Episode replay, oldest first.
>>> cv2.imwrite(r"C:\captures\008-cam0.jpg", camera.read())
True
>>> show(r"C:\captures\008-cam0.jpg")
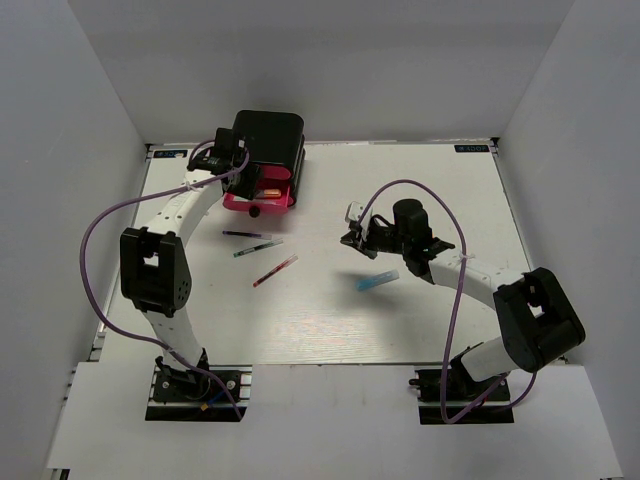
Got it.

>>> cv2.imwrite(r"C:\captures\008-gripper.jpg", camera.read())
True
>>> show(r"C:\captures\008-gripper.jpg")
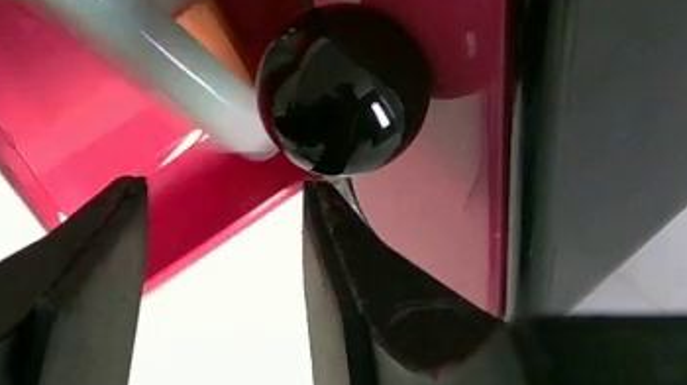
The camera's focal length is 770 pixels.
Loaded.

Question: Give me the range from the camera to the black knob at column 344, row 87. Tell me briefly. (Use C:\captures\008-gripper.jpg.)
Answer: The depth is 0.127 m.

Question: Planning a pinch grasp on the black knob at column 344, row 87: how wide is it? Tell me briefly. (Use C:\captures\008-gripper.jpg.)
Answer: 0.030 m or so.

